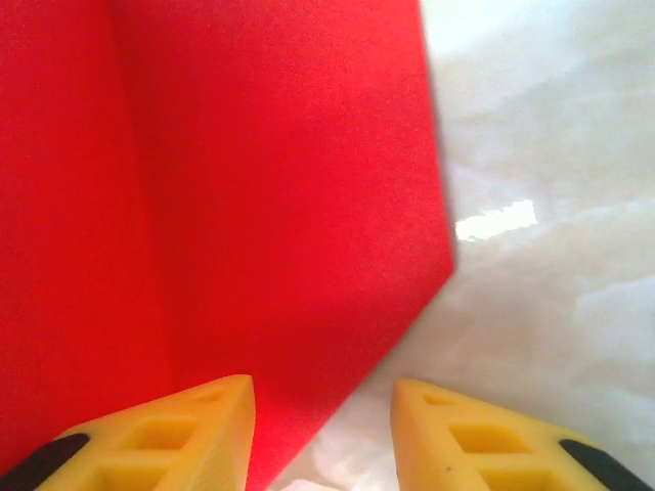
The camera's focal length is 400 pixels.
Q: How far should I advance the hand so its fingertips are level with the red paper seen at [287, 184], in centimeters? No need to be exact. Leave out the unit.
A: 2
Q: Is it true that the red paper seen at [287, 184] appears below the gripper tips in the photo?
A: no
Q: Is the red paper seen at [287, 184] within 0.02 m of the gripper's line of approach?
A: no
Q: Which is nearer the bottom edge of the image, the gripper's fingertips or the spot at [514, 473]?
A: the spot at [514, 473]
